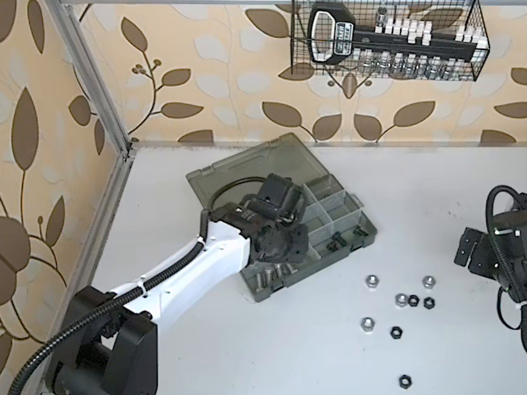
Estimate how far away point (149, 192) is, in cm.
117.3
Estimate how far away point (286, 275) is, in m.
0.978
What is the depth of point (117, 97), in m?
1.158
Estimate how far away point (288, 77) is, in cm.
110.6
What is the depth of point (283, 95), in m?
1.147
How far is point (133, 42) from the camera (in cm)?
103.7
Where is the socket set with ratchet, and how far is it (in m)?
(389, 45), 0.854 m
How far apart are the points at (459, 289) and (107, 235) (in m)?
0.779
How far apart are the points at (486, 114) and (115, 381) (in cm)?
103.1
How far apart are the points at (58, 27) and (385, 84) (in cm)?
71.8
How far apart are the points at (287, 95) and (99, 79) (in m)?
0.441
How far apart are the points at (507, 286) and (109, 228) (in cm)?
86.0
